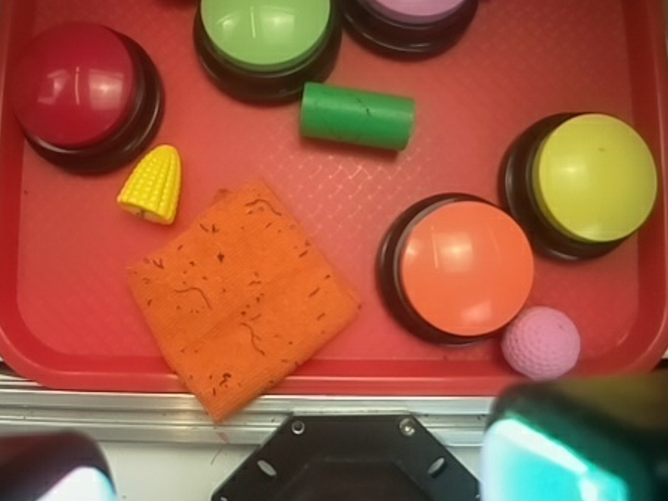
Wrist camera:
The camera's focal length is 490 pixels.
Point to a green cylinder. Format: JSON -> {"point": [357, 117]}
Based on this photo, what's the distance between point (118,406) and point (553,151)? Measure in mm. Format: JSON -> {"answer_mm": 277}
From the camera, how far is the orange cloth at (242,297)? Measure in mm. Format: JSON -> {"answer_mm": 263}
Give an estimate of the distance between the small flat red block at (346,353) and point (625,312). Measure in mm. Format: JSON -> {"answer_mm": null}
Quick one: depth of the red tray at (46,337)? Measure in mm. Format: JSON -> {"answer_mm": 272}
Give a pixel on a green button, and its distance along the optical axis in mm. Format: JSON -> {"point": [267, 18], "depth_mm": 265}
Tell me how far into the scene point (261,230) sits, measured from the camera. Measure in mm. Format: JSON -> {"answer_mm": 272}
